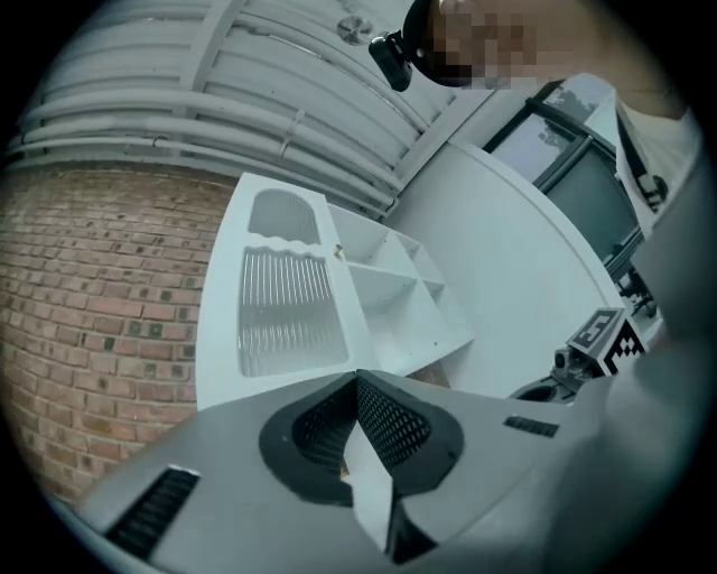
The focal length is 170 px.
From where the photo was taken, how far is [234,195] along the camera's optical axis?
342 mm

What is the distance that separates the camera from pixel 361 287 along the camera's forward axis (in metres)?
0.611

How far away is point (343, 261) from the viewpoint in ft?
1.415

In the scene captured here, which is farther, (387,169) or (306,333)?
(387,169)

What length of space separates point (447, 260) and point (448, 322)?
1.801 ft

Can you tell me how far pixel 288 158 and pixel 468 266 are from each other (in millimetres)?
1377

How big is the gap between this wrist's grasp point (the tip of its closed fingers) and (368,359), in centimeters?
21.9

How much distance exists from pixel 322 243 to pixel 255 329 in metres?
0.270

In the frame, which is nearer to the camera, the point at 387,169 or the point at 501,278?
the point at 501,278

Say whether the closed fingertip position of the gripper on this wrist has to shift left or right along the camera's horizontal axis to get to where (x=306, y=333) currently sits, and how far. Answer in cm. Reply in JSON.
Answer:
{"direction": "left", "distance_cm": 10.3}

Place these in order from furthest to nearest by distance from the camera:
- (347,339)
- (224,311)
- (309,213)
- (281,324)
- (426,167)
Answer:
(426,167), (309,213), (347,339), (281,324), (224,311)

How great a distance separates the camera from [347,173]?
1.084 meters

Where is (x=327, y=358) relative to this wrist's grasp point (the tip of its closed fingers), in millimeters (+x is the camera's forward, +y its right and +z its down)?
(168, -63, 71)

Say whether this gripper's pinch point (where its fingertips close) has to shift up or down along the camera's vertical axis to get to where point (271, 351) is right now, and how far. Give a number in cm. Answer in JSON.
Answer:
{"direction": "down", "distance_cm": 4.8}

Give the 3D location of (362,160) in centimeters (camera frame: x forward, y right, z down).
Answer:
(101.5, 2.1, -87.3)

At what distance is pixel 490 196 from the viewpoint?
92.8 centimetres

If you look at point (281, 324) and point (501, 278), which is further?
point (501, 278)

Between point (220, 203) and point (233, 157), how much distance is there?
1.142 ft

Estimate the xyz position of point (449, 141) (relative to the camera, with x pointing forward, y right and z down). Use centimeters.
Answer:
(113.2, 81.1, -130.1)

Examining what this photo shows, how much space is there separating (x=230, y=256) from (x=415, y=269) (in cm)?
67.6

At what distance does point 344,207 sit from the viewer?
56.05 inches

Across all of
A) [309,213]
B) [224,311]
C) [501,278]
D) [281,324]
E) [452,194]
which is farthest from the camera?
[452,194]

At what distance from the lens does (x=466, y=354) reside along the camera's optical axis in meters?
0.763

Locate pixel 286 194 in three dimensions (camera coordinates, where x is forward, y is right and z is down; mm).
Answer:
(480, -235, -296)

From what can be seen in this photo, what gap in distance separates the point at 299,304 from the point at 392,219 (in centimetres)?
157.5

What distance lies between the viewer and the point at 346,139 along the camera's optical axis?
1.161 metres

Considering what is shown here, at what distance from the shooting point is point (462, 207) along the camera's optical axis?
3.582 feet
